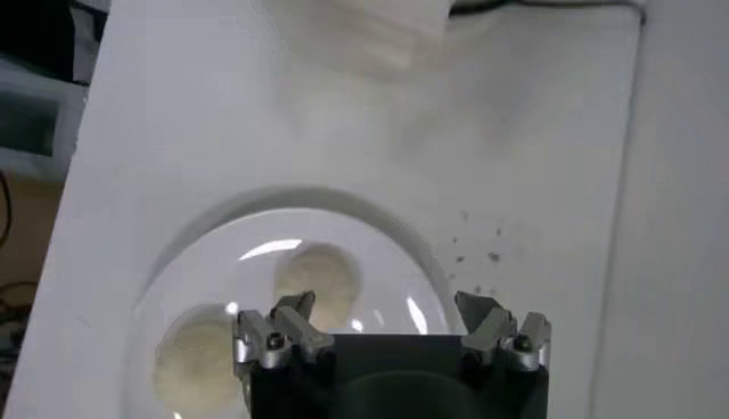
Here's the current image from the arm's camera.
Locate a baozi with one point.
=> (316, 277)
Find the distance between the plate seen at (367, 253) and the camera. A rough figure will do. Say it as you would aloud.
=> Three hundred eighty-four millimetres
